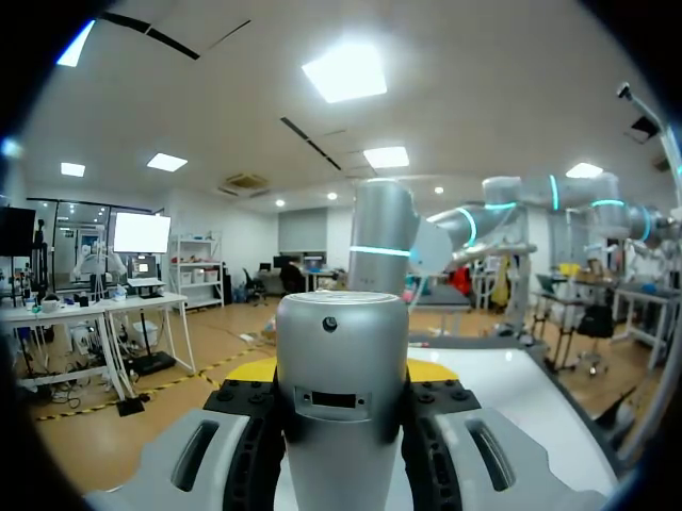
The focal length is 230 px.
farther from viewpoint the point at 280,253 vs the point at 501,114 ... The point at 280,253.
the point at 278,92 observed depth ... 1.63 meters.
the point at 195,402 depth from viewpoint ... 1.16 meters.
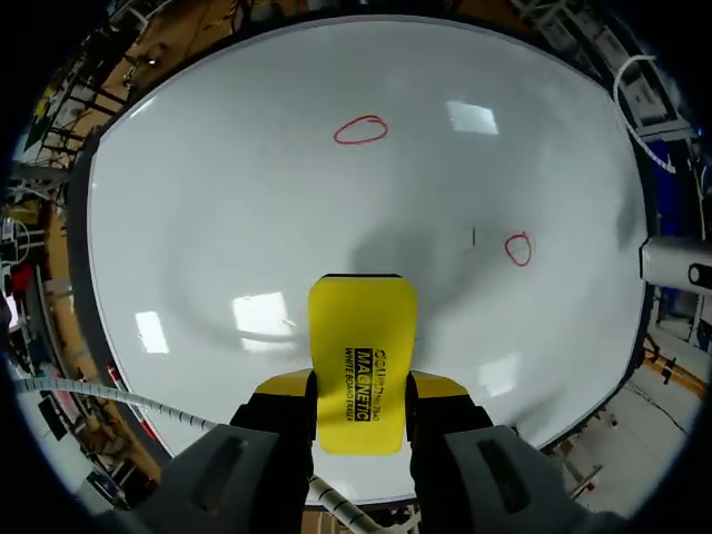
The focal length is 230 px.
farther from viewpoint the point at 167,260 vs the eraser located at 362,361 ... The point at 167,260.
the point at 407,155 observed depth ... 0.15 meters.
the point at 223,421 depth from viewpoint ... 0.18 meters.
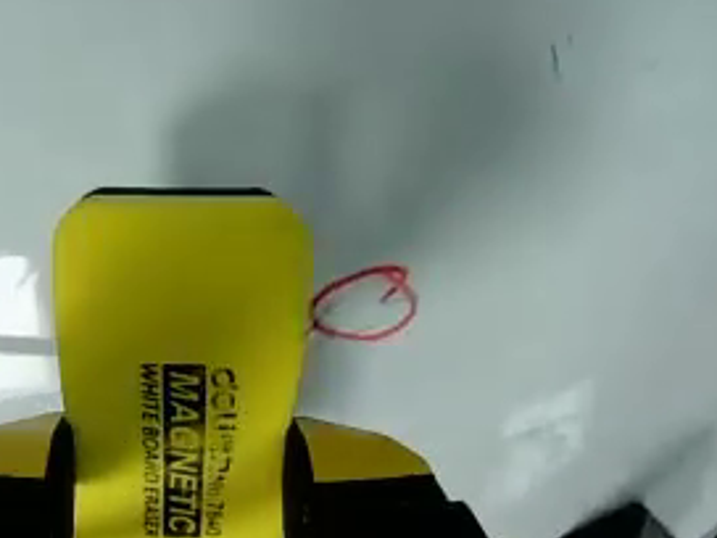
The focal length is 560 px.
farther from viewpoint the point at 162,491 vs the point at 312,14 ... The point at 312,14.
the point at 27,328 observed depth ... 0.16 meters.
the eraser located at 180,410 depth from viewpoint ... 0.09 meters.
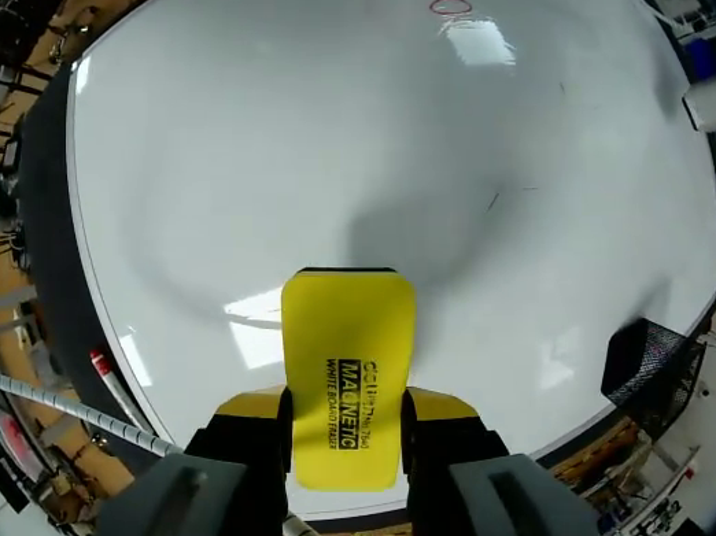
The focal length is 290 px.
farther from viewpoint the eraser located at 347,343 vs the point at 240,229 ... The point at 240,229.
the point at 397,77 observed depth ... 0.16 meters.
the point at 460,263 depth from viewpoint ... 0.18 meters.
